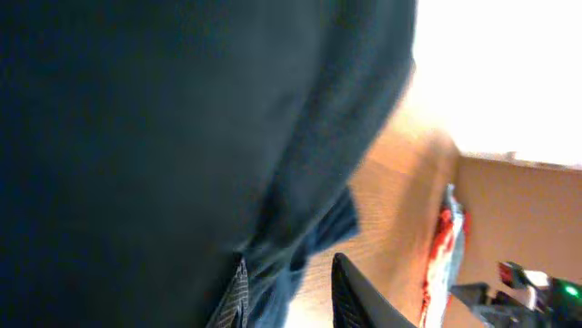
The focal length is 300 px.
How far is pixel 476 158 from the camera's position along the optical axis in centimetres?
100.3

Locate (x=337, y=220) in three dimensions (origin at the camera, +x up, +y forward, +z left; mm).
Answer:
(-30, 156, -24)

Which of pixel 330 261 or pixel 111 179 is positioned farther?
pixel 330 261

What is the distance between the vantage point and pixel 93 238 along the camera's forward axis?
0.280ft

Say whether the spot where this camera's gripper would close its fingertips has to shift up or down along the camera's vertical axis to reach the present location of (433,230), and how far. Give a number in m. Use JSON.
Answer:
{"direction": "down", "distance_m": 0.129}

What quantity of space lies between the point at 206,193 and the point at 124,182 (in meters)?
0.030

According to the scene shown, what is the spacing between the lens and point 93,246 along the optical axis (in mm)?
86

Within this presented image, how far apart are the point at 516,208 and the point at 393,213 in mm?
751

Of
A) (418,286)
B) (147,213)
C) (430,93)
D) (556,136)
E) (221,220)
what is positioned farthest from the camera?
(418,286)

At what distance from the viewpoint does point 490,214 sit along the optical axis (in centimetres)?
94.3

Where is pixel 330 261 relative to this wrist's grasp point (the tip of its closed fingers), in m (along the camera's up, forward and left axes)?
(-0.049, 0.157, -0.034)

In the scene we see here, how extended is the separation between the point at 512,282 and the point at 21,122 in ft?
2.355

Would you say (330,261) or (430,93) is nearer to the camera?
(330,261)

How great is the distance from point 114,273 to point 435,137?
0.574 m

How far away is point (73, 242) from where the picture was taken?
82 mm

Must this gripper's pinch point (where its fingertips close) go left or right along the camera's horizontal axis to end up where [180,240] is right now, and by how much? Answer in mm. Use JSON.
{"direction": "left", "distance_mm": 39}

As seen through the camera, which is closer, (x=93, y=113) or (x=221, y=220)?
(x=93, y=113)

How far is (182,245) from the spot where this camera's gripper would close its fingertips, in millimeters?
41

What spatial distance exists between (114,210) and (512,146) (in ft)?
2.837

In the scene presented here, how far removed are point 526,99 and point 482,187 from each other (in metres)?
0.630

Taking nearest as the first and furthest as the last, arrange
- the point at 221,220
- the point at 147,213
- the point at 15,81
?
the point at 15,81 → the point at 147,213 → the point at 221,220

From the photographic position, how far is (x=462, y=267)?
959mm

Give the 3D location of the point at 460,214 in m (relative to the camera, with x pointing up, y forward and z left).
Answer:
(-0.141, 0.833, -0.477)

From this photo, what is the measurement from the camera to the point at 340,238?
15.9 centimetres

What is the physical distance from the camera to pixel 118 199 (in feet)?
0.294

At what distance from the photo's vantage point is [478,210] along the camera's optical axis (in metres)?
0.967

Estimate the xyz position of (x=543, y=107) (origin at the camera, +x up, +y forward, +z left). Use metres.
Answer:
(0.088, 0.455, -0.391)
